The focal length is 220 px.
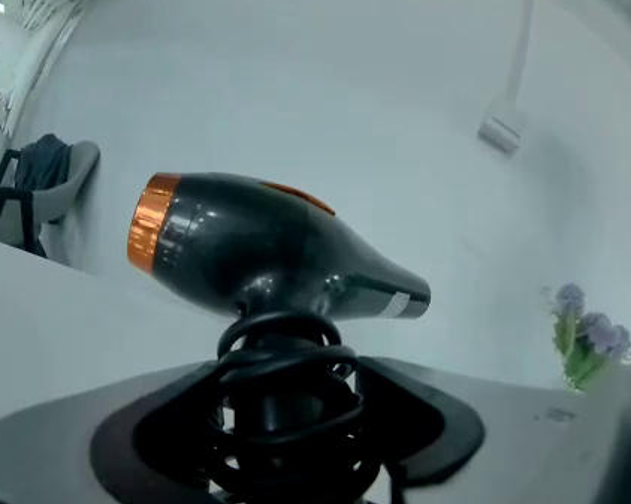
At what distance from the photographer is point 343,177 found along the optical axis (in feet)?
1.537

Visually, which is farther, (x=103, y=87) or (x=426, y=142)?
(x=103, y=87)

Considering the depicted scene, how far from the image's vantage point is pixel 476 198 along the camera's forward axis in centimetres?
42.1

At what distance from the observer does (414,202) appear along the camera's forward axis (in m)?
0.444

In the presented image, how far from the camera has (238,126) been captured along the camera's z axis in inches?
20.07

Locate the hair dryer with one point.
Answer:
(245, 247)

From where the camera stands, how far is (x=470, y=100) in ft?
1.351

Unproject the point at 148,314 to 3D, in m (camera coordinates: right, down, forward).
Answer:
(-0.225, 0.087, 0.251)

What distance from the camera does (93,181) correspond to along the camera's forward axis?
0.627 meters

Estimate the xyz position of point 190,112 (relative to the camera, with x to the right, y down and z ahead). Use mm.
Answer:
(-353, -415, 537)

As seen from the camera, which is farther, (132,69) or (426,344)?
(132,69)

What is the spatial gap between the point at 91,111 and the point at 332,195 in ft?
3.969

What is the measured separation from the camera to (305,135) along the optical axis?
0.481 m

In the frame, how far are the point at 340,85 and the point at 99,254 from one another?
3.163 feet

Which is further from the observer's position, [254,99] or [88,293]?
[254,99]

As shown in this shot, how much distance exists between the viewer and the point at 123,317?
220mm

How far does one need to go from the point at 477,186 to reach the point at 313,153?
1.165ft

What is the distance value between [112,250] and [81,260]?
10.43 inches
